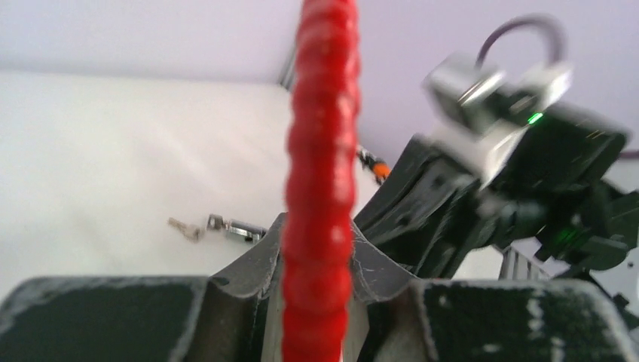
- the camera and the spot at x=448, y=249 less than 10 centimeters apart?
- No.
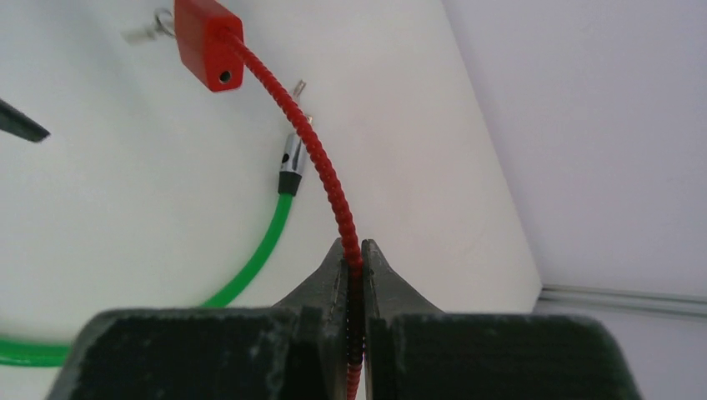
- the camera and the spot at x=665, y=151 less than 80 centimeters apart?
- Yes.
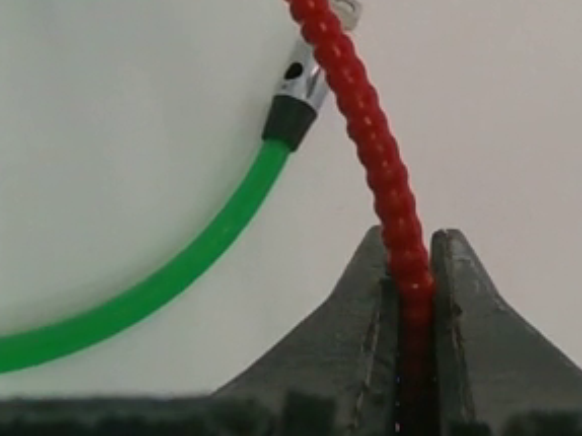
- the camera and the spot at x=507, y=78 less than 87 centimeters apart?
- Yes.
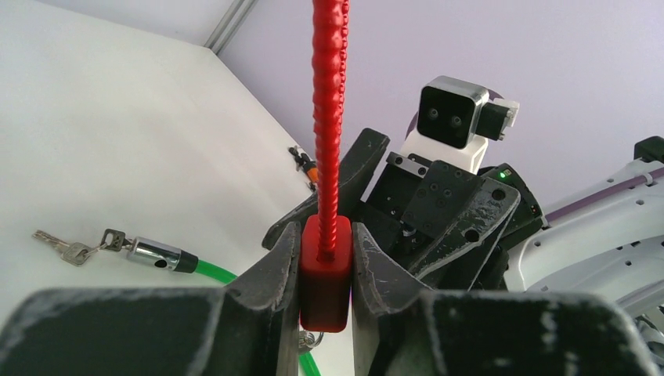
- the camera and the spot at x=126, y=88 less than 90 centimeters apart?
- Yes.
